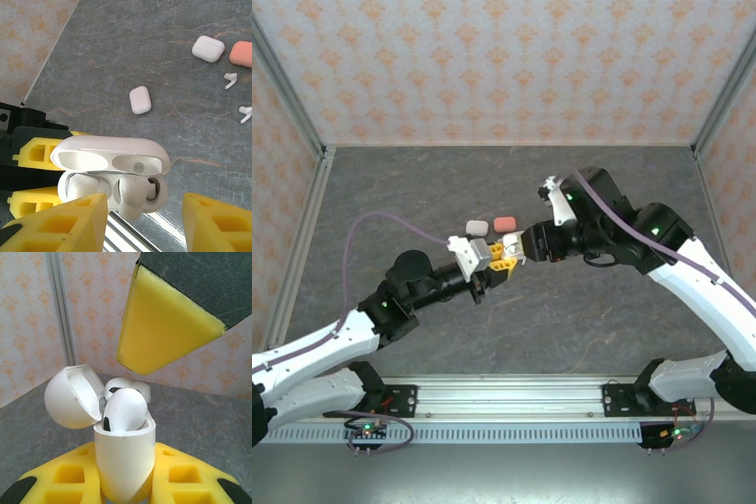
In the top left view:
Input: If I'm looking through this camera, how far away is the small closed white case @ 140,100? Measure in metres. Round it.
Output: About 0.44 metres.
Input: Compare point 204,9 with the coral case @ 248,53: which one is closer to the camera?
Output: The coral case @ 248,53.
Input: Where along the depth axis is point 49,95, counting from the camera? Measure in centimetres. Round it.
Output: About 62 centimetres.
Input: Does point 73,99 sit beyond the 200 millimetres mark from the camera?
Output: Yes.
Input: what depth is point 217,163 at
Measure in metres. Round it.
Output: About 0.36 metres.
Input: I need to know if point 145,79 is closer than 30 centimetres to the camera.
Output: No.
